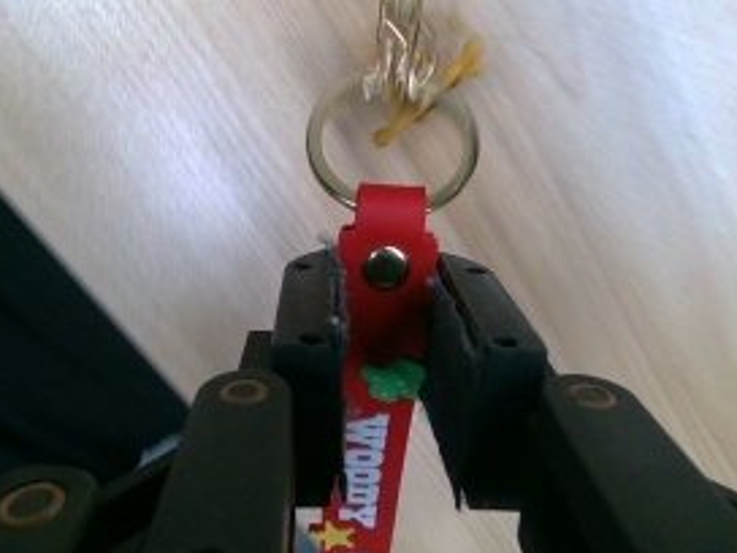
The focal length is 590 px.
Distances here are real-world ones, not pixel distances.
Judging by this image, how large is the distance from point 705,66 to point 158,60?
5.29 inches

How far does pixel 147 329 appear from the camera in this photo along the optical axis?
16.7 centimetres

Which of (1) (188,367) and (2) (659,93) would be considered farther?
(1) (188,367)

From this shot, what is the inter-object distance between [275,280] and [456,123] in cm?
6.4

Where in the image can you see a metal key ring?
(391, 147)

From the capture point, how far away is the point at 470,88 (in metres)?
0.147

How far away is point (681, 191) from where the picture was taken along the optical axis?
0.161m

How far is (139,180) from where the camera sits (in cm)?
15.1

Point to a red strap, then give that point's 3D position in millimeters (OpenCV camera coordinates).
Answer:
[377,405], at (2, 24, 110)

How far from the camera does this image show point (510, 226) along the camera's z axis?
161mm

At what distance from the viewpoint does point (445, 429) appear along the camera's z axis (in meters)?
0.089

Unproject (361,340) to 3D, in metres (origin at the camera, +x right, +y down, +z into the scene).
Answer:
(-0.001, 0.011, 0.101)

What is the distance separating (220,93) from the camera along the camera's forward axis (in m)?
0.144

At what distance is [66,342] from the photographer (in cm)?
21.1

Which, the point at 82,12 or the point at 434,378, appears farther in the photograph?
the point at 82,12

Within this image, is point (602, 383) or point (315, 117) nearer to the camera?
point (602, 383)

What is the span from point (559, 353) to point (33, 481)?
14.9 centimetres

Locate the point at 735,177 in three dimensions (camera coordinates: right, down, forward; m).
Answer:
(0.097, -0.026, 0.161)

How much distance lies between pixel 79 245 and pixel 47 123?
1.29 inches
